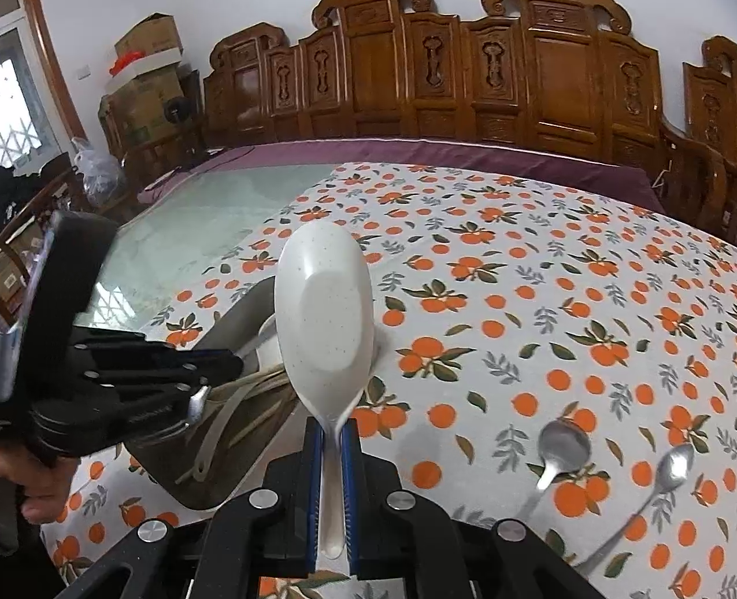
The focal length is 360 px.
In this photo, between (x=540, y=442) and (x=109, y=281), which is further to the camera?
(x=109, y=281)

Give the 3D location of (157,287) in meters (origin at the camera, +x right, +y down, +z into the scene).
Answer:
(-0.320, -0.026, 0.477)

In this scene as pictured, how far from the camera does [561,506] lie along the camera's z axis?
182mm

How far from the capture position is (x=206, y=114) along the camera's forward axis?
1694mm

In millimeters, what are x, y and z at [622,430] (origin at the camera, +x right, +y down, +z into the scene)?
(203, 92, 213)

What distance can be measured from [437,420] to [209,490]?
0.596 ft

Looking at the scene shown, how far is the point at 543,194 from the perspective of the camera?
520 millimetres

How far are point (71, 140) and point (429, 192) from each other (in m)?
2.160

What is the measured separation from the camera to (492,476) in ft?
0.689

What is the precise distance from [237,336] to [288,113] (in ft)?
4.874

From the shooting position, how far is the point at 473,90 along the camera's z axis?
105.6 centimetres

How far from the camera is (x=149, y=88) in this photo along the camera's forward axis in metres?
1.418

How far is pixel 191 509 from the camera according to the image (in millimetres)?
204

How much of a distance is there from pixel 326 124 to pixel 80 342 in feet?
4.771

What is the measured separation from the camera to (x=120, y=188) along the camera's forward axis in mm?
1475

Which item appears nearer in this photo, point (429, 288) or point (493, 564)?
point (493, 564)

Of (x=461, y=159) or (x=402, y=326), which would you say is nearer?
(x=402, y=326)
